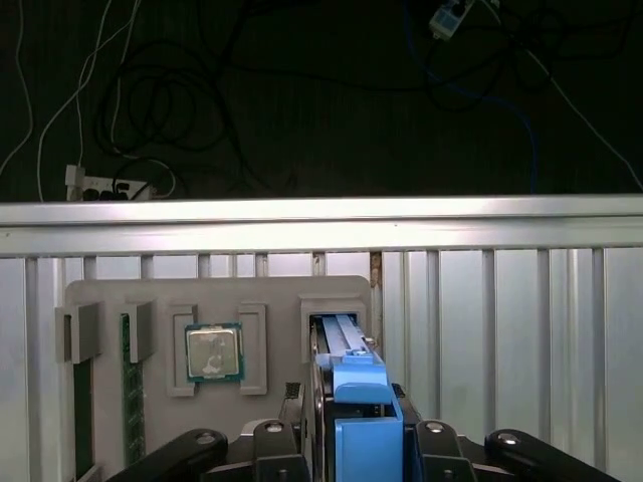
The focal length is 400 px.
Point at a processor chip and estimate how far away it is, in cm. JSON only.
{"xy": [215, 356], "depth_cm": 25.6}
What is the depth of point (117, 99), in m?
1.11
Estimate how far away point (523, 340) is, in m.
0.28
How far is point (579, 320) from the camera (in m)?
0.28
